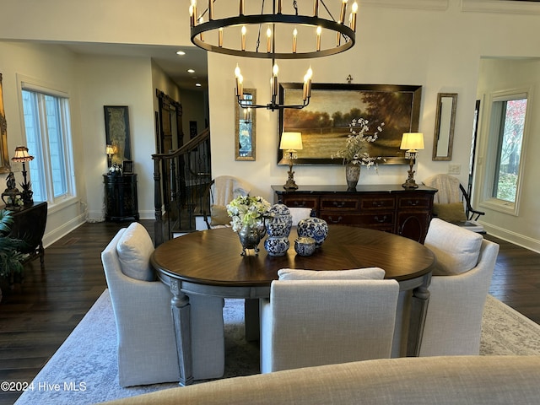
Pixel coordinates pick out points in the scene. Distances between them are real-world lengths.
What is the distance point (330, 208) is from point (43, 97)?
14.8 feet

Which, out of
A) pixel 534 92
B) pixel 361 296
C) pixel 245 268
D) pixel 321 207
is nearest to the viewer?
pixel 361 296

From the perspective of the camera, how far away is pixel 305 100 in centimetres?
241

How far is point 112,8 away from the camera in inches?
161

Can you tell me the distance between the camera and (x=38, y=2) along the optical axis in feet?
13.1

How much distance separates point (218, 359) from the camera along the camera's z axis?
2.26m

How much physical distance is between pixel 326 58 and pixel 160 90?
405cm

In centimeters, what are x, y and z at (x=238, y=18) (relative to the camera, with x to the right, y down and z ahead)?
(-15, -86, 168)

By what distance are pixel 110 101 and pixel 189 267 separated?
17.7ft

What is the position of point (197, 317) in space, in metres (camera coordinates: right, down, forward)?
(-0.44, 0.69, 2.18)

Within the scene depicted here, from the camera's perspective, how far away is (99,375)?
2316mm

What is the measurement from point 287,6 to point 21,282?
4232mm

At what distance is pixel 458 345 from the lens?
222 cm

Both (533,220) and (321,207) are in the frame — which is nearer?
(321,207)

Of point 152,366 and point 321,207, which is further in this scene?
point 321,207

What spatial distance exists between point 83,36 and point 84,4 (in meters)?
0.34

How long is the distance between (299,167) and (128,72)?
3.78 meters

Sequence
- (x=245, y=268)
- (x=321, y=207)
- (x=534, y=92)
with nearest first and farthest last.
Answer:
(x=245, y=268) → (x=321, y=207) → (x=534, y=92)

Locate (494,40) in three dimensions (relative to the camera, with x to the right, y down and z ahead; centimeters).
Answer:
(287, -208, 463)

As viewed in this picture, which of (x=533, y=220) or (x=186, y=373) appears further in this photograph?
(x=533, y=220)

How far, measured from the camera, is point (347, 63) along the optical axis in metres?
4.51

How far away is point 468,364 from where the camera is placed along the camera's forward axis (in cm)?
89

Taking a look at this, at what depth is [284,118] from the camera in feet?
14.6
